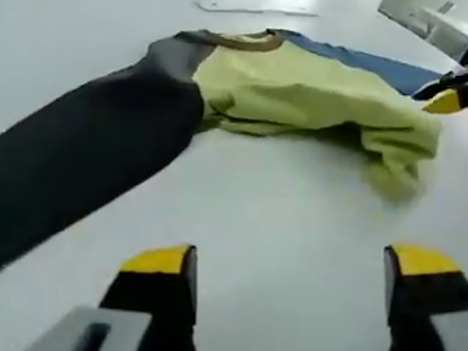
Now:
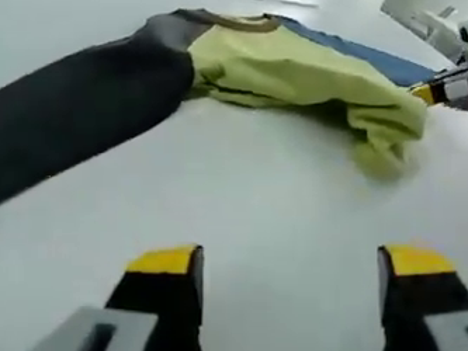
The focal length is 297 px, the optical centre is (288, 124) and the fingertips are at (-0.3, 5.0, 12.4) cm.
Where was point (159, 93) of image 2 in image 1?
[169, 127]
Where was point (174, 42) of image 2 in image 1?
[179, 70]
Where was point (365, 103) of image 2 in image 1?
[380, 126]
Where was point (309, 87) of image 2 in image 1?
[321, 111]
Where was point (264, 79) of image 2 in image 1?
[275, 106]
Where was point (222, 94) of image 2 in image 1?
[233, 124]
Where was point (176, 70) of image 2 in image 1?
[184, 102]
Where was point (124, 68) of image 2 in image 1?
[130, 102]
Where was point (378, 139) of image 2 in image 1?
[394, 162]
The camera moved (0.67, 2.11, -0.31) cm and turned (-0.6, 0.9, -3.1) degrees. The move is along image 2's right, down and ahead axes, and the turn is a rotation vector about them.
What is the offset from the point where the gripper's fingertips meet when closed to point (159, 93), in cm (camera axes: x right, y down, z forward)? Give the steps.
Match in image 1: (169, 127)
Lens distortion: too large to triangulate
Estimated depth ≈ 22.6 cm
Right of the camera ≈ -10.5 cm
Down from the camera ≈ -2.5 cm
Offset = (right, down, depth) - fingertips = (-10.5, -2.5, 22.6) - (-0.3, 5.0, 12.4) = (-10.2, -7.5, 10.2) cm
Between the fingers? no
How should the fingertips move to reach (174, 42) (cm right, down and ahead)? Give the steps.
Match in image 1: (179, 70)
Lens distortion: too large to triangulate
Estimated depth ≈ 30.4 cm
Right of the camera ≈ -12.6 cm
Down from the camera ≈ -9.0 cm
Offset = (right, down, depth) - fingertips = (-12.6, -9.0, 30.4) - (-0.3, 5.0, 12.4) = (-12.3, -14.0, 18.0) cm
Between the fingers? no
